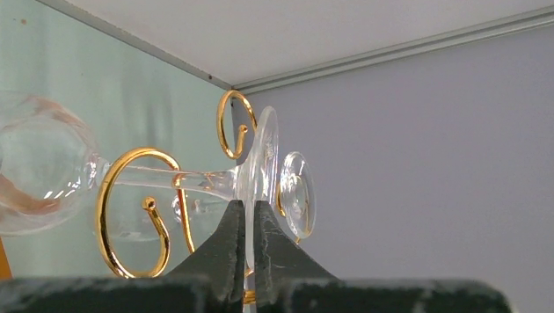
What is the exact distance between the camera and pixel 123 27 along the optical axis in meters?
0.645

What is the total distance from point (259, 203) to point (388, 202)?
2.660ft

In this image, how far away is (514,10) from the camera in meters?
0.779

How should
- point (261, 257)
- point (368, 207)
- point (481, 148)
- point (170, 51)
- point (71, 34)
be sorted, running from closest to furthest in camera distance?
point (261, 257)
point (71, 34)
point (170, 51)
point (481, 148)
point (368, 207)

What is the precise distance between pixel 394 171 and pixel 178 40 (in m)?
0.556

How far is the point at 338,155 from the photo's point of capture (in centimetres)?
94.3

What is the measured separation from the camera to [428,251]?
0.852 meters

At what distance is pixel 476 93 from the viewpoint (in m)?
0.842

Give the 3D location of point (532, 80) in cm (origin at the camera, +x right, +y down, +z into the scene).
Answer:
(52.7, -15.7, 80.5)

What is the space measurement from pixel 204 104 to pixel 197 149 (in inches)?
4.73

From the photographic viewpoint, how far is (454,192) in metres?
0.843

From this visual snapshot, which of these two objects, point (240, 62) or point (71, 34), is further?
point (240, 62)

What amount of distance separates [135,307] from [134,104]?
66.3 cm

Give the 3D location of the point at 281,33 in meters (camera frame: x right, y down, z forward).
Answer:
(0.008, -0.245, 0.758)

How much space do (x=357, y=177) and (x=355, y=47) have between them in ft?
0.992

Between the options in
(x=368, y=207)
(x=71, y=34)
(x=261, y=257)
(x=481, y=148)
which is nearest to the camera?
(x=261, y=257)

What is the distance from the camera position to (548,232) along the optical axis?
30.55 inches

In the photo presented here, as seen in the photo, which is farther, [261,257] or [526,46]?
[526,46]

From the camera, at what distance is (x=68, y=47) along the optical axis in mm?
530

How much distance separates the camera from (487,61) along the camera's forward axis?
32.96 inches

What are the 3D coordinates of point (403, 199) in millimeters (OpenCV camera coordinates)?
(288, 98, 881)

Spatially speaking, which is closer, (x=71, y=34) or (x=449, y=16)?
(x=71, y=34)

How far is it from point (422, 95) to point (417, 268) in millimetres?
392
